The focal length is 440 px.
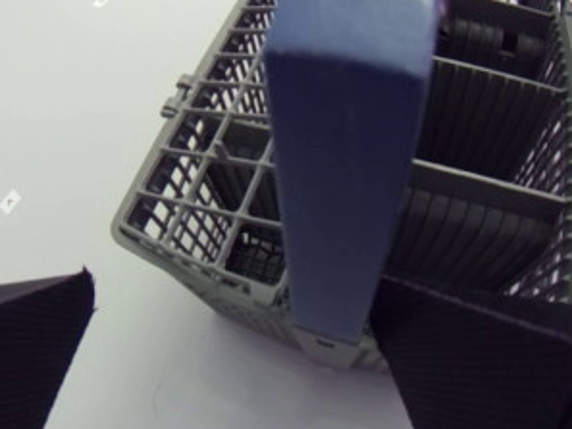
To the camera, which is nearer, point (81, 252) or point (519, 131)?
point (519, 131)

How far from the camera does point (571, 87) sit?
148 millimetres

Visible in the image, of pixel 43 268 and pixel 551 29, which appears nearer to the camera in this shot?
pixel 551 29

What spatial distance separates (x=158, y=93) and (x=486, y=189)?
0.250 m

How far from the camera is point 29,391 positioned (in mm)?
68

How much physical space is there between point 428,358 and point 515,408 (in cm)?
2.7

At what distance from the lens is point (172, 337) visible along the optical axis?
0.235 metres

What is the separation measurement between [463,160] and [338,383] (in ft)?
0.434

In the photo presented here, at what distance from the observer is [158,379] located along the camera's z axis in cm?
22.4

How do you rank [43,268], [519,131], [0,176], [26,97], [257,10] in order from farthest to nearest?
1. [26,97]
2. [0,176]
3. [43,268]
4. [519,131]
5. [257,10]

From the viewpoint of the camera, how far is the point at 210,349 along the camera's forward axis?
0.230m

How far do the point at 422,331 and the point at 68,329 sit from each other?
0.075m

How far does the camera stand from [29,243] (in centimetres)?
26.9

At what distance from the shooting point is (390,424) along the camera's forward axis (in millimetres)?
204

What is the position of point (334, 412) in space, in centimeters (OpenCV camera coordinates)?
(2.7, 10.3, 21.0)

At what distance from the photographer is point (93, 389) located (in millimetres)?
224

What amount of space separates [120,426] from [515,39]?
297 mm

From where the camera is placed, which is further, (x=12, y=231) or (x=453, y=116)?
(x=12, y=231)

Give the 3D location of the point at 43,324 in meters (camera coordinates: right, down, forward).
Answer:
(-0.047, 0.023, 0.075)

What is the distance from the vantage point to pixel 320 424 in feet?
0.682

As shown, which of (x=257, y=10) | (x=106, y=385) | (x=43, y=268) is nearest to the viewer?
(x=257, y=10)

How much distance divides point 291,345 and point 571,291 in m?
0.136

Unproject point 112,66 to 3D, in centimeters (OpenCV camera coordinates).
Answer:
(-14.6, -12.5, 33.4)
